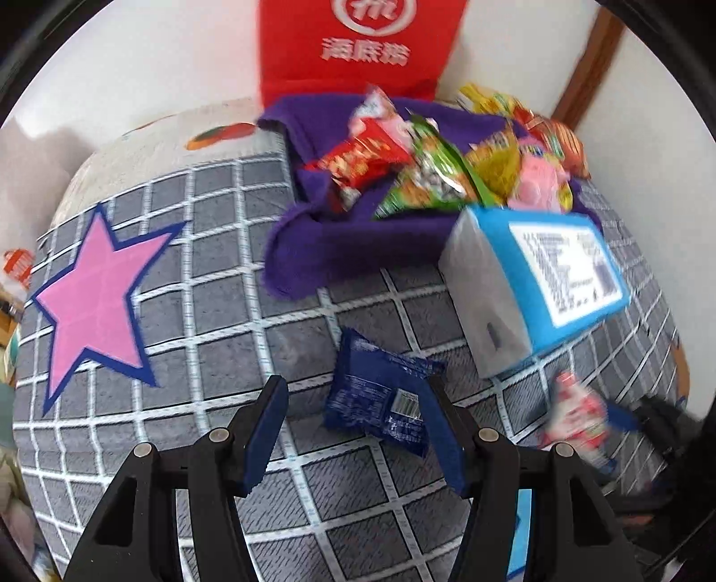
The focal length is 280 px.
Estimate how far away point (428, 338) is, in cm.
16.1
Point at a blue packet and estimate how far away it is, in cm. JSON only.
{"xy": [376, 384], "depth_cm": 12.7}
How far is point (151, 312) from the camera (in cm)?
14.1
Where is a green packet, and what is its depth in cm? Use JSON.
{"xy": [438, 182], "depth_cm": 13.8}
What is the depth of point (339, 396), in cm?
12.7
